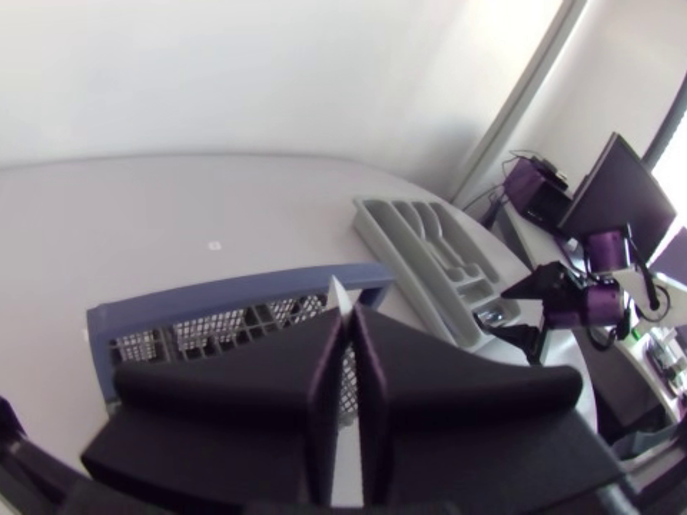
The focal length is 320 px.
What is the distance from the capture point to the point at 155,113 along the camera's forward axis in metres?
0.500

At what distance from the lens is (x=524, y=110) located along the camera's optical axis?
2.496 ft

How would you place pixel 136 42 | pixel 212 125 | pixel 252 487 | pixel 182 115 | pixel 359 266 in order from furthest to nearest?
pixel 212 125
pixel 182 115
pixel 136 42
pixel 359 266
pixel 252 487

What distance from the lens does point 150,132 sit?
52.2cm

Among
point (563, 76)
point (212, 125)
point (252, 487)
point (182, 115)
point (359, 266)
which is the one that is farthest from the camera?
point (563, 76)

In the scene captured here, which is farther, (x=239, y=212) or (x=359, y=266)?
(x=239, y=212)

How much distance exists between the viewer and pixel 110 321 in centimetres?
12.7

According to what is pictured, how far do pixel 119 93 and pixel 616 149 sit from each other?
147.2 centimetres

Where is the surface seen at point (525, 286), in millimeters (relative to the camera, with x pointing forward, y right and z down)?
(419, 265, 47)

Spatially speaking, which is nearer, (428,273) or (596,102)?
(428,273)

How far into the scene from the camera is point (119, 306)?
0.133 m

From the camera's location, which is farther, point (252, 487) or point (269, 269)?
point (269, 269)

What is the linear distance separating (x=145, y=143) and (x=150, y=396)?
0.660 meters

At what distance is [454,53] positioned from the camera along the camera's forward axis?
80.6 centimetres

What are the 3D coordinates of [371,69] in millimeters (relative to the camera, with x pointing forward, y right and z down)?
(711, 69, -468)

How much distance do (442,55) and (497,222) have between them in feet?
2.921

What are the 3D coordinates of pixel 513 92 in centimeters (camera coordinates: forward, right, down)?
(76.3, 49.7, -47.4)

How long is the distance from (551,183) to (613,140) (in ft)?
1.158

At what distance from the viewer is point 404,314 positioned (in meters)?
0.529

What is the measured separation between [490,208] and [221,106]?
1313 mm

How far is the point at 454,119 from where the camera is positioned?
1066mm

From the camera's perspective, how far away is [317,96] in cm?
69.3

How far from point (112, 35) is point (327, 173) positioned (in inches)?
22.88
